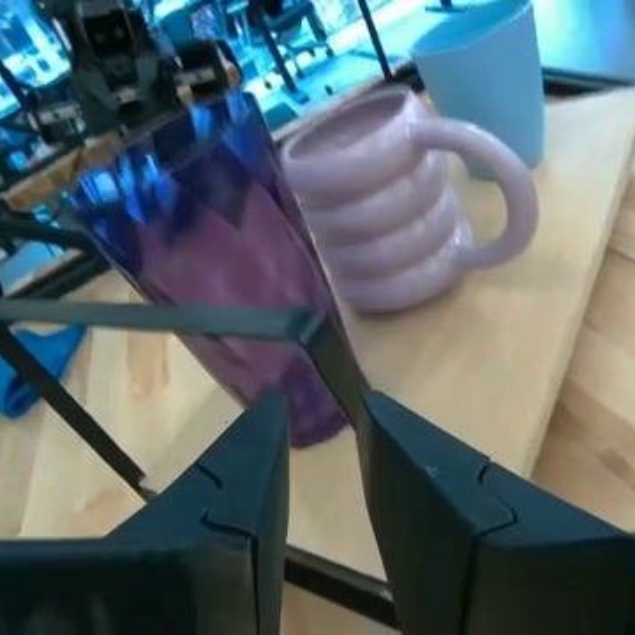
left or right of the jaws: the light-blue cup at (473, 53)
right
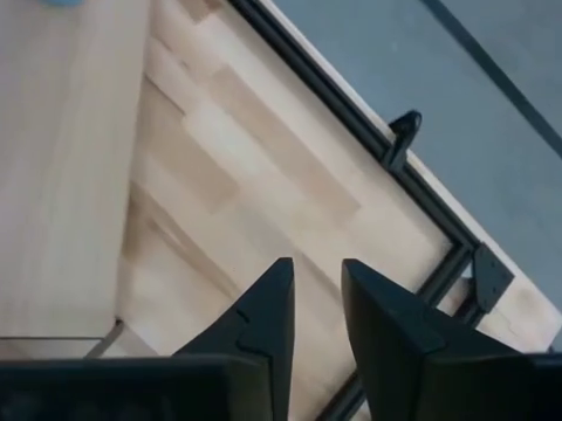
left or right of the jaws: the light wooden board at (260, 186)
left
